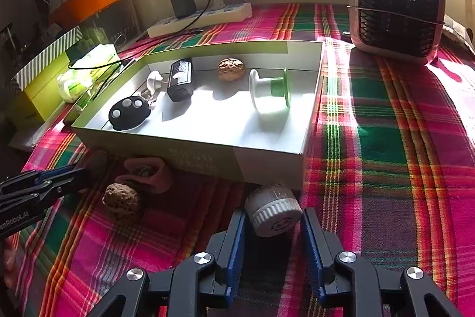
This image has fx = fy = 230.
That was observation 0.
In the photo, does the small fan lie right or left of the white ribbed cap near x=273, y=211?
Right

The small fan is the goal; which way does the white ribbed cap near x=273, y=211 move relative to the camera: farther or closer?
Farther

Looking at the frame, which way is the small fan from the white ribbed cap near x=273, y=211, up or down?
Up

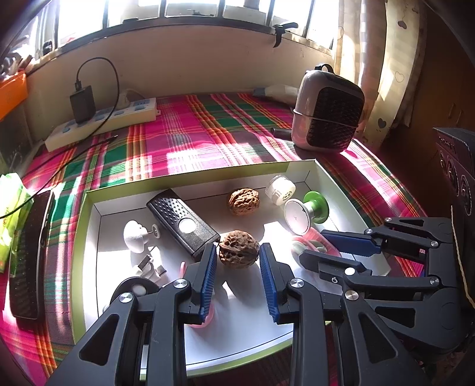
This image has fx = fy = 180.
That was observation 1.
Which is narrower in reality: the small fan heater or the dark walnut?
The dark walnut

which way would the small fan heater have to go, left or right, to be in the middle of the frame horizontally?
Left

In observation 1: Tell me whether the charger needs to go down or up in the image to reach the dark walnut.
Down

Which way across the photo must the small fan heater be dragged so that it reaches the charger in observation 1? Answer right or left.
Left

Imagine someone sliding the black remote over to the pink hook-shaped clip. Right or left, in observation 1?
Right

